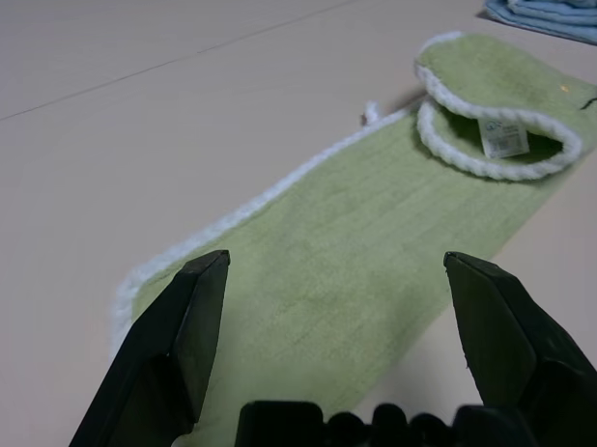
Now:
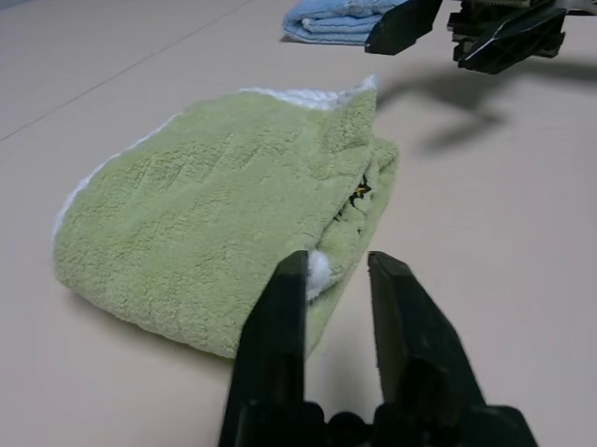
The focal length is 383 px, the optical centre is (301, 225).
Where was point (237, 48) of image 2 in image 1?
[427, 13]
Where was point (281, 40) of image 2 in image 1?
[477, 15]
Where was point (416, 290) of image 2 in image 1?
on the gripper
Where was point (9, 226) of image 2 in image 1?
[200, 117]
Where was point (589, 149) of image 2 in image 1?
out of view
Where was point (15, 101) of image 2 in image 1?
[217, 15]
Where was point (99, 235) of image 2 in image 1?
moved
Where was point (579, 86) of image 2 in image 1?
out of view
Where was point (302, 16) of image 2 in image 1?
out of view
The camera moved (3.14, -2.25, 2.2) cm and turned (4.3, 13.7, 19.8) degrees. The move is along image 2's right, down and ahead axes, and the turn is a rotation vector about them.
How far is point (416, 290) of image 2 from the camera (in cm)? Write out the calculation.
Match in image 1: it moves with the camera, so can't triangulate
Estimated depth: about 9.6 cm
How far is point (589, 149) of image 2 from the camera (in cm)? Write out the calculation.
Match in image 1: out of view, so can't triangulate
Estimated depth: about 26.6 cm
